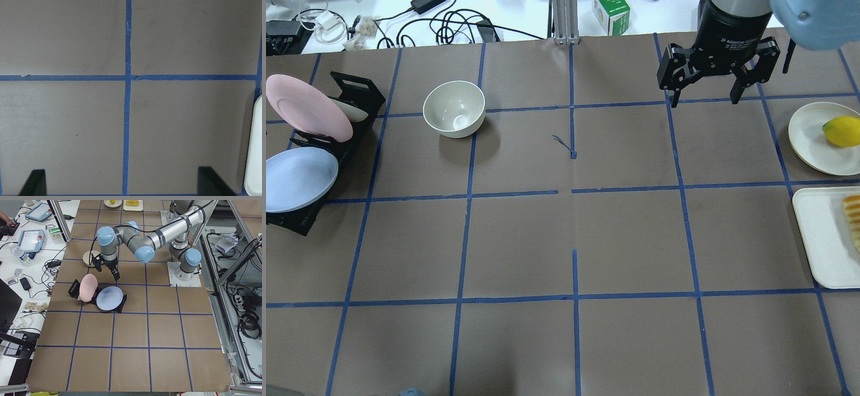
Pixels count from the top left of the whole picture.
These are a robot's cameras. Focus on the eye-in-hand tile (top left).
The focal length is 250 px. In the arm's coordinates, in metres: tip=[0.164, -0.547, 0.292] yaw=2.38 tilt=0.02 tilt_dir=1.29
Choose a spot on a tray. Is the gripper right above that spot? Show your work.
Tray: pixel (261, 148)
Where the gripper would land: (107, 94)
Offset right in the image ≈ 0.294 m
Offset up in the image ≈ -0.112 m
Image right, in the arm's axes = (cos(yaw), sin(yaw)) = (cos(2.38), sin(2.38)) = (-0.724, 0.690)
Image up, in the arm's axes = (-sin(yaw), cos(yaw)) = (-0.690, -0.724)
Move = offset right × image right + offset up × image up = 0.294 × (-0.724, 0.690) + (-0.112) × (-0.690, -0.724) = (-0.136, 0.284) m
Target = tip + move = (0.164, -0.547) + (-0.136, 0.284) = (0.028, -0.263) m
Distance to move = √((-0.136)² + 0.284²) = 0.315 m
Lined up (within 0.02 m)? 0.315 ≥ 0.02, so no
